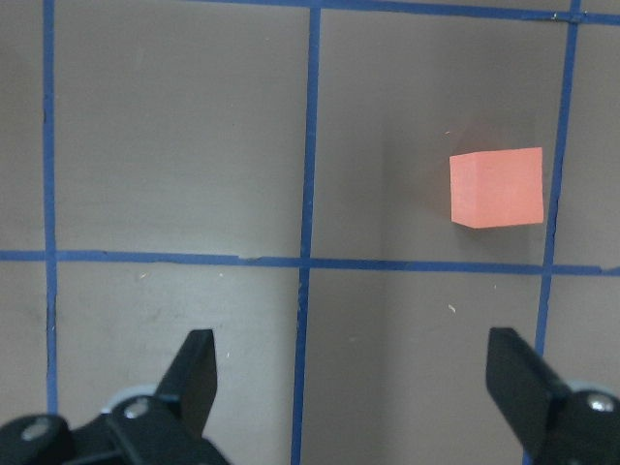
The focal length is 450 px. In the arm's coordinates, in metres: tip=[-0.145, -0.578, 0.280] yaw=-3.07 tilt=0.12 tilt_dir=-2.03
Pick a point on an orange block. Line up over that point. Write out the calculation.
Orange block: pixel (496, 186)
Going straight down, the gripper lands at: (318, 242)
Error right in the picture ≈ 0.147 m
Error up in the picture ≈ 0.052 m
Picture right, in the arm's axes = (cos(yaw), sin(yaw)) = (cos(-3.07), sin(-3.07)) = (-0.997, -0.072)
Picture up, in the arm's axes = (-sin(yaw), cos(yaw)) = (0.072, -0.997)
Move = error right × picture right + error up × picture up = 0.147 × (-0.997, -0.072) + 0.052 × (0.072, -0.997) = (-0.143, -0.062) m
Target = tip + move = (-0.145, -0.578) + (-0.143, -0.062) = (-0.288, -0.640) m
Distance to move = √((-0.143)² + (-0.062)²) = 0.156 m
Lined up already (within 0.02 m)? 0.156 ≥ 0.02, so no
